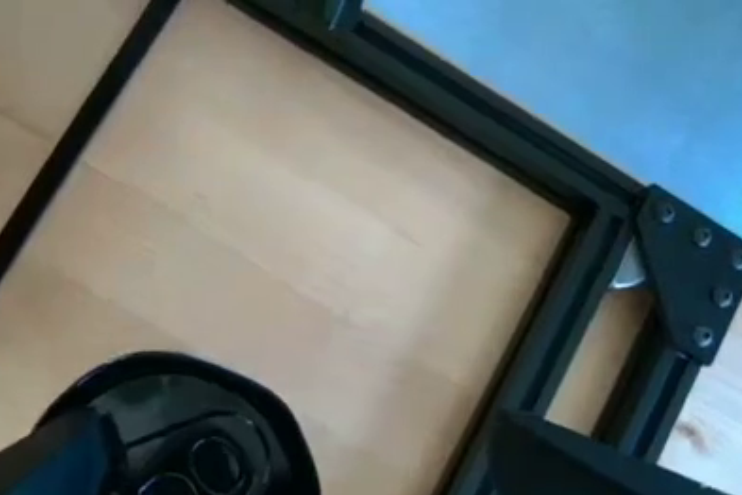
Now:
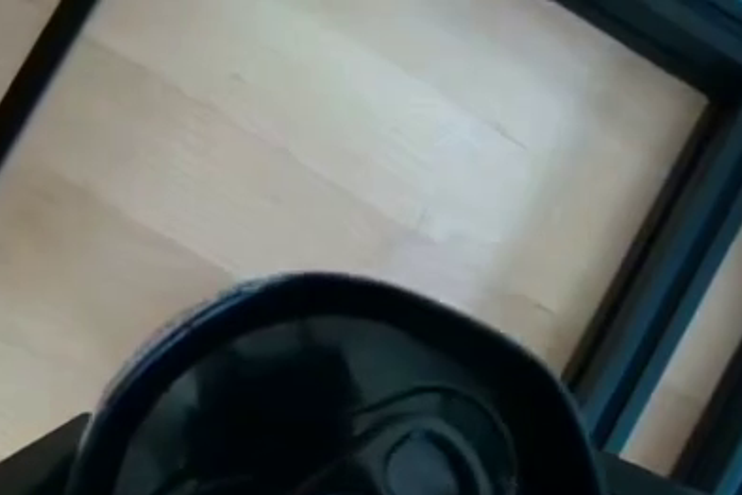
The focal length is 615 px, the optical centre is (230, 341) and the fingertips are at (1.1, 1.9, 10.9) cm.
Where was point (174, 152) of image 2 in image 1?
[152, 253]
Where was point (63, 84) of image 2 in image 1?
[64, 198]
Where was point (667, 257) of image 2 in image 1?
[539, 339]
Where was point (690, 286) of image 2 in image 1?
[556, 362]
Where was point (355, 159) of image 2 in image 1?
[296, 261]
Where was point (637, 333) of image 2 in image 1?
[518, 401]
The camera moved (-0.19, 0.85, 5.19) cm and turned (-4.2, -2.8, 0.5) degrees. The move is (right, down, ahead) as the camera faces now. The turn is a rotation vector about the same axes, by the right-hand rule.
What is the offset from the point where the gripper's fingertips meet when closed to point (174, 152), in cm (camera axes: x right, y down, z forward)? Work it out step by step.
Match in image 1: (152, 253)
Lens distortion: small
With the camera's turn undone = (152, 253) rotated by (4.2, 2.8, -0.5) degrees = (181, 208)
Disparity in y = 208 − 152 = 56 px
Pixels from centre = 208 − 341 = -133 px
Depth = (focal length × move down − pixels from centre × move ahead) / disparity = (615 × 0.85 − (-133) × 5.19) / 56 = (522.75 − (-690.27)) / 56 = 1213.02 / 56 = 21.7 cm
Right of the camera = (x − centre x) × depth / focal length = (174 − 230) × 21.7 / 615 = -2.0 cm
Down from the camera = (y − centre y) × depth / focal length = (152 − 341) × 21.7 / 615 = -6.7 cm
Offset = (right, down, depth) − fingertips = (-2.0, -6.7, 21.7) − (1.1, 1.9, 10.9) = (-3.1, -8.6, 10.8) cm
Would closing now pinch that exact spot? no
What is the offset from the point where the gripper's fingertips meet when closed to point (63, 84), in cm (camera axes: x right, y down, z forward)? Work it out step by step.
Match in image 1: (64, 198)
Lens distortion: small
With the camera's turn undone = (64, 198) rotated by (4.2, 2.8, -0.5) degrees = (91, 153)
Disparity in y = 153 − 84 = 69 px
Pixels from centre = 153 − 341 = -188 px
Depth = (focal length × move down − pixels from centre × move ahead) / disparity = (615 × 0.85 − (-188) × 5.19) / 69 = (522.75 − (-975.72)) / 69 = 1498.47 / 69 = 21.7 cm
Right of the camera ≈ -6.0 cm
Down from the camera ≈ -9.2 cm
Offset = (right, down, depth) − fingertips = (-6.0, -9.2, 21.7) − (1.1, 1.9, 10.9) = (-7.1, -11.1, 10.8) cm
Would closing now pinch that exact spot? no
